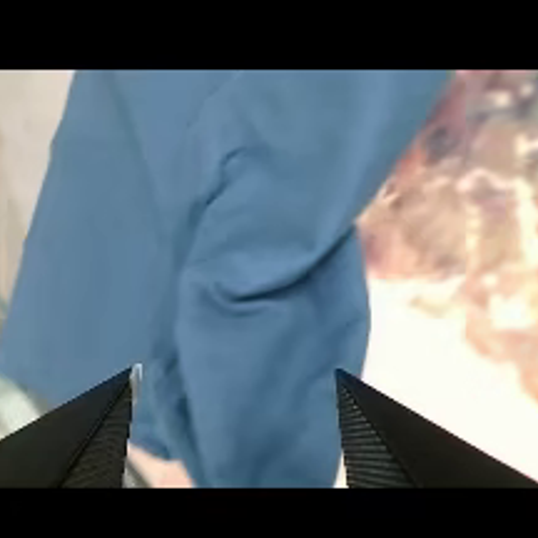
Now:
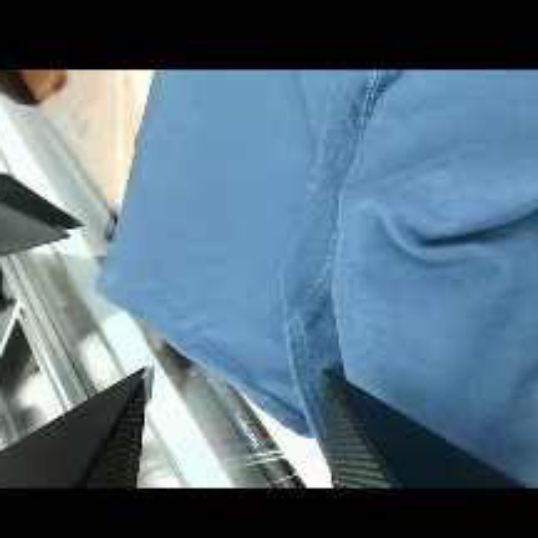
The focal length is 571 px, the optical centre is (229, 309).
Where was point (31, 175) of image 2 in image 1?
out of view
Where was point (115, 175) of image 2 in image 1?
[10, 264]
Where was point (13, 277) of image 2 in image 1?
out of view
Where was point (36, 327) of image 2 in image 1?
out of view
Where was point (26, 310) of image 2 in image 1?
out of view
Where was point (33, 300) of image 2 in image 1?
out of view
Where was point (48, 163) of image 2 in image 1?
out of view
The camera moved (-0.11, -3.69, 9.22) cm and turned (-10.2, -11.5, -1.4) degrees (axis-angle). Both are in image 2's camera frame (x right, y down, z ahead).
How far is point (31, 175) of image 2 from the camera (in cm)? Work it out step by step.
In image 1: out of view, so can't triangulate
Depth ≈ 62.9 cm
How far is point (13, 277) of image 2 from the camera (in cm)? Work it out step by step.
In image 1: out of view, so can't triangulate
Depth ≈ 60.6 cm
